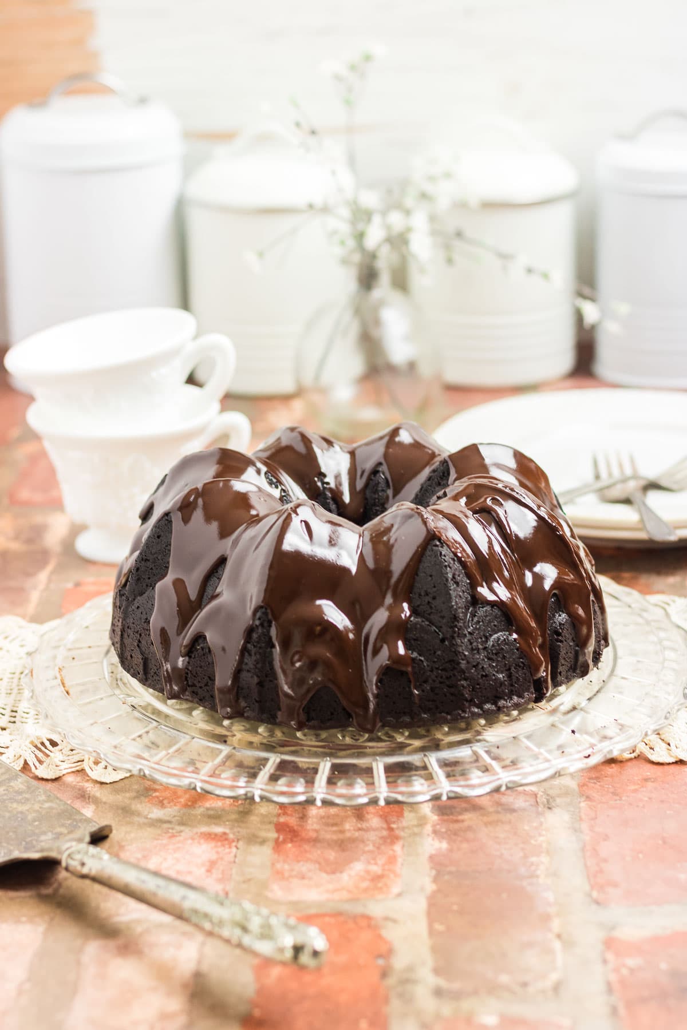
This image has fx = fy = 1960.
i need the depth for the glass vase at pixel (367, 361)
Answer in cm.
Somewhere near 129.4 centimetres.

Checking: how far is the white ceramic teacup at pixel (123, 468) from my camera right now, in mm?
1050 millimetres.

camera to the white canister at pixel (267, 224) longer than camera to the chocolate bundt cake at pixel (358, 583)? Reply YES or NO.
YES

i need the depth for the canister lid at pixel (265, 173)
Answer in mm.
That's 1367 millimetres.

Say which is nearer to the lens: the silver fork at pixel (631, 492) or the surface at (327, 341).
The silver fork at pixel (631, 492).

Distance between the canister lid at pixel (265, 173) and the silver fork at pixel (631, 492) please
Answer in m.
About 0.446 metres.

